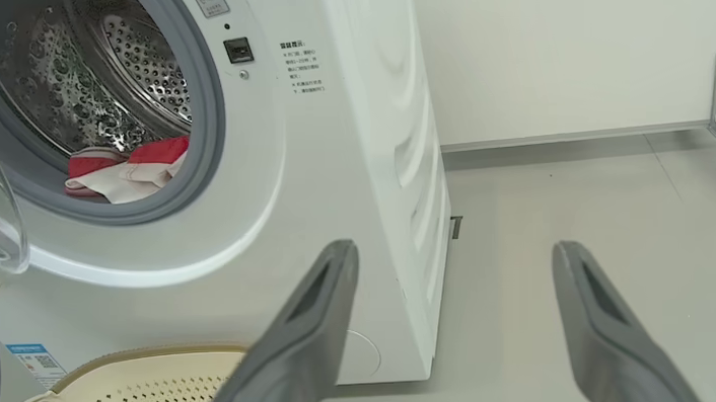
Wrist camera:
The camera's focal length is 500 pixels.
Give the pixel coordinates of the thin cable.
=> No thin cable in this image.
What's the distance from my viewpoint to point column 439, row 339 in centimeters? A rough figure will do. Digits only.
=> 70
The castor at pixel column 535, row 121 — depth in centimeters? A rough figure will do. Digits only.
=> Castor not found.
